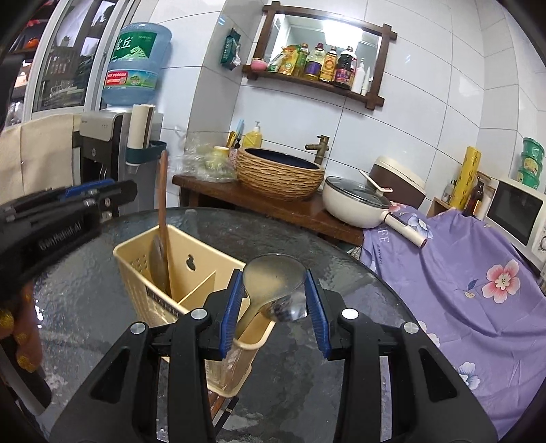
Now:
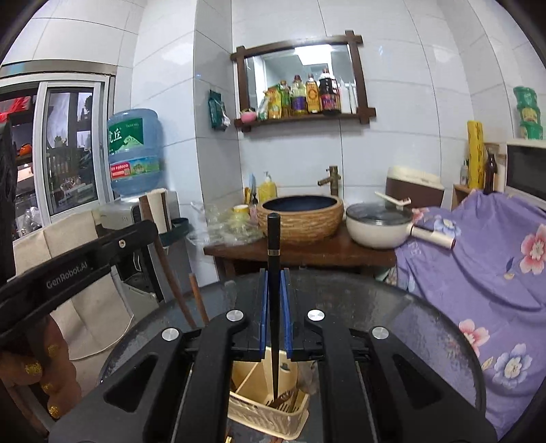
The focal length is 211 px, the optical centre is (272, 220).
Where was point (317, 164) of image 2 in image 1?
[309, 129]
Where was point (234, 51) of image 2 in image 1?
[268, 4]
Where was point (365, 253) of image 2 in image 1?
[334, 224]
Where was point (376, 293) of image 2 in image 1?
[340, 262]
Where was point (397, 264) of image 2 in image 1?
[362, 246]
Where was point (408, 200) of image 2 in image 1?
[390, 189]
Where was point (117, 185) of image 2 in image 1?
[108, 92]
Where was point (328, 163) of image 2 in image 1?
[320, 132]
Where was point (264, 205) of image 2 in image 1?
[247, 150]
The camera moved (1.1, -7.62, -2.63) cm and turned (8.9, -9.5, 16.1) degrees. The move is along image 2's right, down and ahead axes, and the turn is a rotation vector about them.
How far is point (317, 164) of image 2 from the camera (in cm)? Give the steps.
Match in image 1: (309, 129)
Lens distortion: too large to triangulate
Depth by eye ≈ 109.2 cm
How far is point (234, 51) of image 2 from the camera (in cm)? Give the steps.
Match in image 1: (268, 4)
Lens distortion: too large to triangulate
Depth by eye ≈ 100.2 cm
